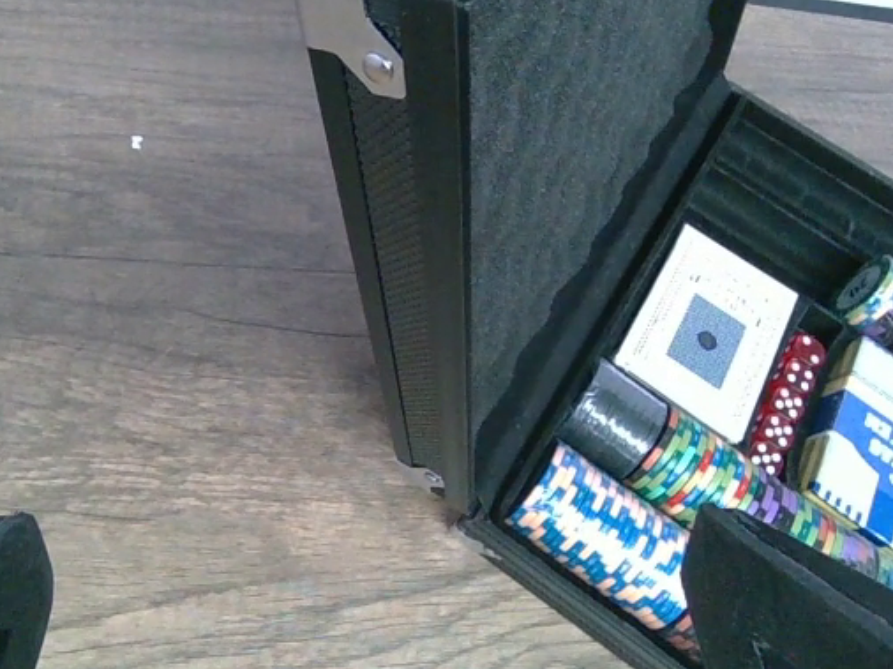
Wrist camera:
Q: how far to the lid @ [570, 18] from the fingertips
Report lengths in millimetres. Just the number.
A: 145
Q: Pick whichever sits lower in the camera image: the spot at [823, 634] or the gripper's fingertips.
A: the spot at [823, 634]
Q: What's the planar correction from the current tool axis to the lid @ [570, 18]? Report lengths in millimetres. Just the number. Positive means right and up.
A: (52, 63)
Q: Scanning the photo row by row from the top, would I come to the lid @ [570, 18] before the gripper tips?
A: yes
